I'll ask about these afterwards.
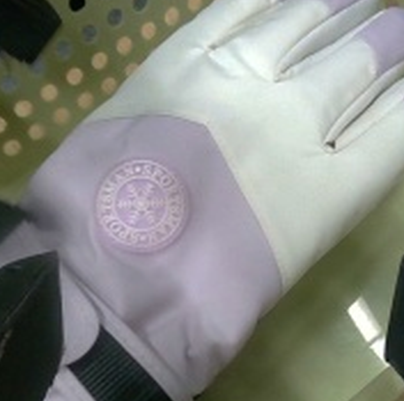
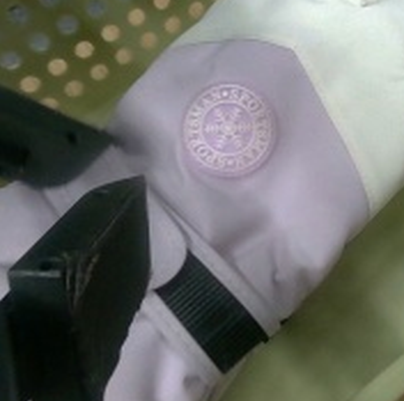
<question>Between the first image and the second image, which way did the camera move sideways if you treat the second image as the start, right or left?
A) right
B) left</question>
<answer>A</answer>
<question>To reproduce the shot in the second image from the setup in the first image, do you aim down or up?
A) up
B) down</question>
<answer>B</answer>
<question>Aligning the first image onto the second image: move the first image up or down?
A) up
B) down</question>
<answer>A</answer>
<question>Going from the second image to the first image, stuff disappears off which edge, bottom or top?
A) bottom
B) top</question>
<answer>A</answer>
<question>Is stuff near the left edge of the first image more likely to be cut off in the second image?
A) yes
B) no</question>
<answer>B</answer>
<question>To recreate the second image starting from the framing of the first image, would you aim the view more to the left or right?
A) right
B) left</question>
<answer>B</answer>
